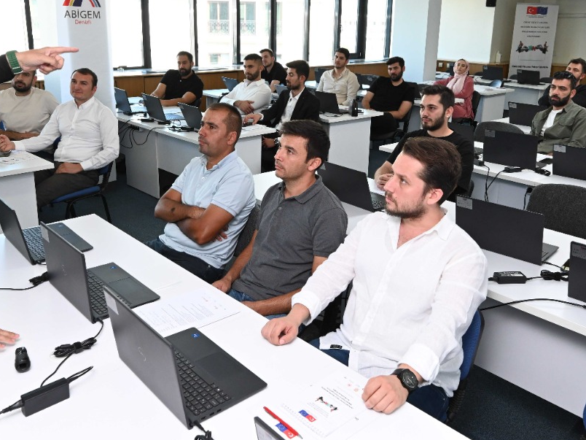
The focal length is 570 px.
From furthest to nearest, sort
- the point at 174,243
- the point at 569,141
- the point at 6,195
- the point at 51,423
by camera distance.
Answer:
the point at 569,141
the point at 6,195
the point at 174,243
the point at 51,423

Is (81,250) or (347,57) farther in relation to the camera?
(347,57)

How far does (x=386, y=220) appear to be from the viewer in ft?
6.90

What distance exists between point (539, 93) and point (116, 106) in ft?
25.8

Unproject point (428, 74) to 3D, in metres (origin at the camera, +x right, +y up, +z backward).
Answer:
(2.48, 2.67, -10.36)

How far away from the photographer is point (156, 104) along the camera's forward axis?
5.89 metres

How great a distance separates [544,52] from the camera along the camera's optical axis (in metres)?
12.6

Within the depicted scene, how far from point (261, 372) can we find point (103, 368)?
0.48 meters

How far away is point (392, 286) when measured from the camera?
1.99 m

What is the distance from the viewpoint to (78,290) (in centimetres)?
203

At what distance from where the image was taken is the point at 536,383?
2.57m

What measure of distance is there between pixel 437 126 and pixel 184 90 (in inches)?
181

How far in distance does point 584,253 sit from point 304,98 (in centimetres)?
426

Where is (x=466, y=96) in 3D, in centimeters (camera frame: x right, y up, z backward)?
(241, 172, -789)

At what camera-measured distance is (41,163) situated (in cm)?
415

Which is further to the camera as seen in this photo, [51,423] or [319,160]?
[319,160]

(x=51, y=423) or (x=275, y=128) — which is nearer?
(x=51, y=423)

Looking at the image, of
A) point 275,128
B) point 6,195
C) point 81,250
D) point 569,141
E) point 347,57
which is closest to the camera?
point 81,250

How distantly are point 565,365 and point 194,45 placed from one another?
8559 millimetres

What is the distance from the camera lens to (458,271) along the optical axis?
1882mm

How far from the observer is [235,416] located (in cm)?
155

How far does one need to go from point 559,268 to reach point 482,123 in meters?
3.14

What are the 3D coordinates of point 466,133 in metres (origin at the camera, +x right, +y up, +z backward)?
(1.47, 0.73, -4.81)
